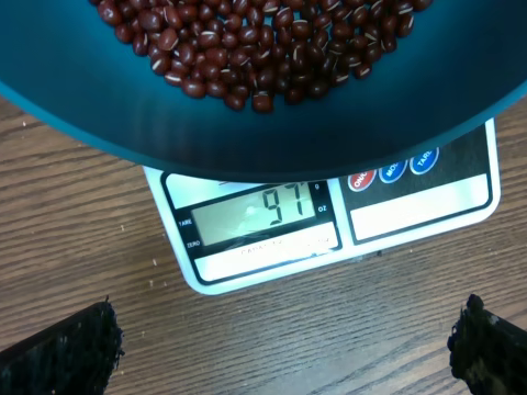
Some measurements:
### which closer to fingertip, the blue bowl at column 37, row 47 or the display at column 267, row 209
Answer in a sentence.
My pick is the display.

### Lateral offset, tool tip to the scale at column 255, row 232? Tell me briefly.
0.017 metres left to line up with the scale.

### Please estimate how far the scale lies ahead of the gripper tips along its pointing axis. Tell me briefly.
0.066 metres from the fingertips.

